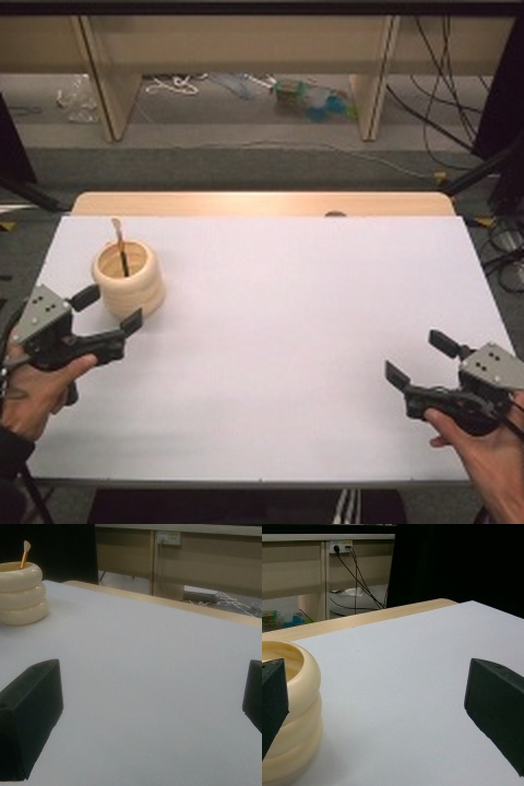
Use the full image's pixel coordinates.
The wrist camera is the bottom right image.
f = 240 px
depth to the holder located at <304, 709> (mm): 176
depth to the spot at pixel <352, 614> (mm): 2129
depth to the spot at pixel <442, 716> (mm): 307
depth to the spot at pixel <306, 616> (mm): 1972
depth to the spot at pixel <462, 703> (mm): 335
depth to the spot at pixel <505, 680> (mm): 86
